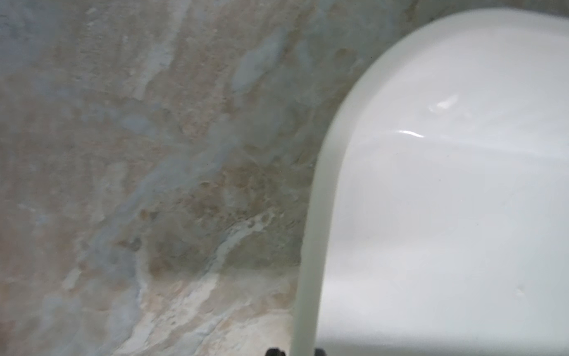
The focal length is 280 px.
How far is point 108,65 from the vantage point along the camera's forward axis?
0.144 meters

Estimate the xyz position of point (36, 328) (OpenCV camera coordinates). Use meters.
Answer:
(-0.116, 0.067, 0.130)

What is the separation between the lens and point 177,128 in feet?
0.468

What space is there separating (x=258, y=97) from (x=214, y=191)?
0.050m

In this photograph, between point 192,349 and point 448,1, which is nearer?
point 192,349

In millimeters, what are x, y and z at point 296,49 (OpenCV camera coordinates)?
(7, -61, 149)

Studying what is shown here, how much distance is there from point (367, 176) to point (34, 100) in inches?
6.46

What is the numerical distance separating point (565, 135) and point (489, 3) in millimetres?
77

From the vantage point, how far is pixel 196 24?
0.147 m

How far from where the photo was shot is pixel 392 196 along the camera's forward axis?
5.39 inches

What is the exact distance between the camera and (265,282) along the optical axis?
0.138 metres

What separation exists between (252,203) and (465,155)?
11.0 cm

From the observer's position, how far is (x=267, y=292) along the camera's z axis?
0.137m

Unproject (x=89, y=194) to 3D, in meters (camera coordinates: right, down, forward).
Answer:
(-0.094, 0.008, 0.137)

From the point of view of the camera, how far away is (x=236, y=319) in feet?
0.445

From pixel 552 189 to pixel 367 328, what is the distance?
0.387 ft

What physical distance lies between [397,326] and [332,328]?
0.112ft

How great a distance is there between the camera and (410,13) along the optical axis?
152 millimetres

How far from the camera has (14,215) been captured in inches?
5.29
